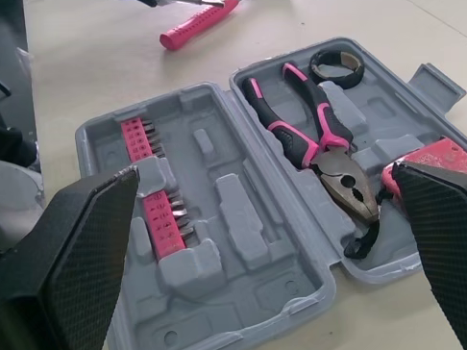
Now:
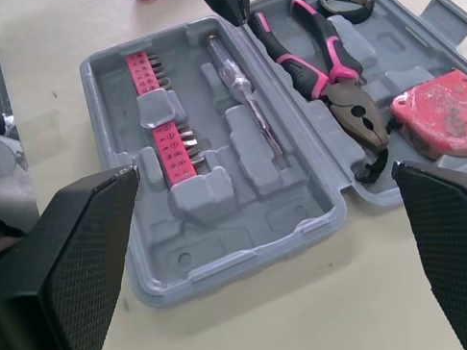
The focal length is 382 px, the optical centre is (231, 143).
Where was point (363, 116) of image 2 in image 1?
[353, 187]
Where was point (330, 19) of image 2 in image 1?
[320, 85]
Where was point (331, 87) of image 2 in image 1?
[321, 155]
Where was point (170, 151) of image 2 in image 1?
[159, 222]
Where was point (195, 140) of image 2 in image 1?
[185, 210]
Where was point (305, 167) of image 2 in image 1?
[294, 241]
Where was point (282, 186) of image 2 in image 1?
[270, 260]
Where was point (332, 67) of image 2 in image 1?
[323, 135]
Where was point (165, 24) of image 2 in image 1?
[162, 88]
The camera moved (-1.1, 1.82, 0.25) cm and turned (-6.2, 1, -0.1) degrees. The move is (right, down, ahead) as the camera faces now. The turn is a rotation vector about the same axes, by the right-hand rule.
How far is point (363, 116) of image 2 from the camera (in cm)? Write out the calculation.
Match in image 1: (353, 187)
Lens distortion: small
Corrected for the turn = (353, 187) rotated by (6.2, -1, 0.1) degrees = (345, 146)
Shift in y = 146 - 116 = 30 px
Pixels from centre = 146 - 143 = 3 px
Depth = (focal length * move down - pixels from centre * move ahead) / shift = (382 * 1.82 - 3 * 0.25) / 30 = (695.24 - 0.75) / 30 = 694.49 / 30 = 23.1 cm
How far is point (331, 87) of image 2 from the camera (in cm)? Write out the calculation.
Match in image 1: (321, 155)
Lens distortion: small
Corrected for the turn = (321, 155) rotated by (6.2, -1, 0.1) degrees = (314, 114)
Shift in y = 114 - 87 = 27 px
Pixels from centre = 114 - 143 = -29 px
Depth = (focal length * move down - pixels from centre * move ahead) / shift = (382 * 1.82 - (-29) * 0.25) / 27 = (695.24 - (-7.25)) / 27 = 702.49 / 27 = 26.0 cm
